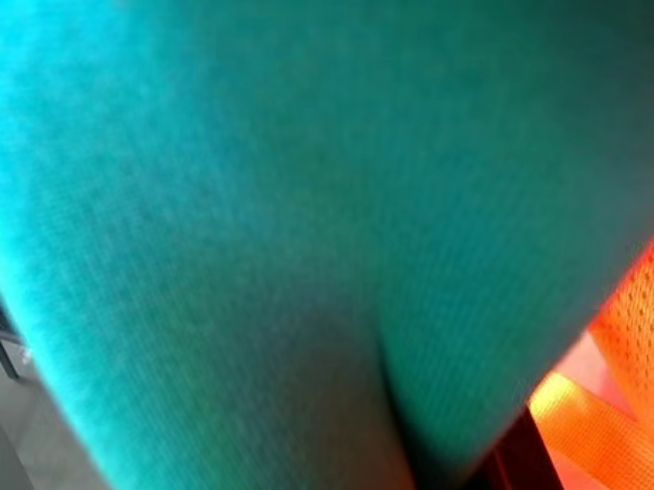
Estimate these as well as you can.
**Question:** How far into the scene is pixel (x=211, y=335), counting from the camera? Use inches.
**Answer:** 2.0 inches

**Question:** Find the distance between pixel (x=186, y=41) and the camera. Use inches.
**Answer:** 1.8 inches

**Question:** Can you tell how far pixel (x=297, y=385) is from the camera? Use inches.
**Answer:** 2.1 inches

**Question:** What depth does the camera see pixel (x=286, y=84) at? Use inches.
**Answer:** 1.9 inches

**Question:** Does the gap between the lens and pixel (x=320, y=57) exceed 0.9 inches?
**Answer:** yes

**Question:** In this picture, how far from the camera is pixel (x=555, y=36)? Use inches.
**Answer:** 1.9 inches

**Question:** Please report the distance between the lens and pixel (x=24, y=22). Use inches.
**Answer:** 1.7 inches

